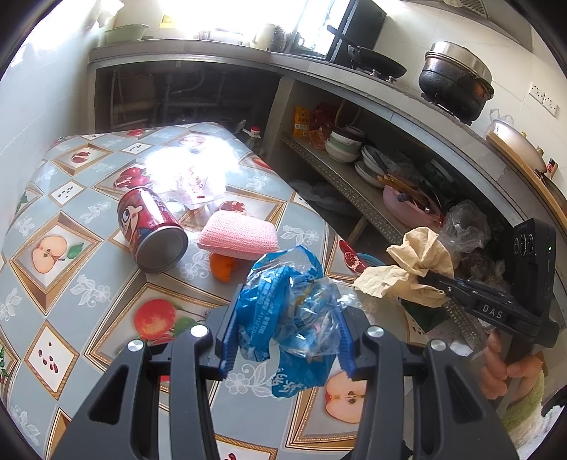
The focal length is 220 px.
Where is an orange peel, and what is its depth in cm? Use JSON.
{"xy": [222, 267], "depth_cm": 22.7}
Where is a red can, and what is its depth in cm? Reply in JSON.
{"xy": [152, 230], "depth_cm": 17.9}
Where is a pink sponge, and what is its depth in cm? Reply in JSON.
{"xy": [236, 235], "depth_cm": 21.7}
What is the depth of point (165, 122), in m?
1.111
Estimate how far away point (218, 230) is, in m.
0.214
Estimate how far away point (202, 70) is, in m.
0.951
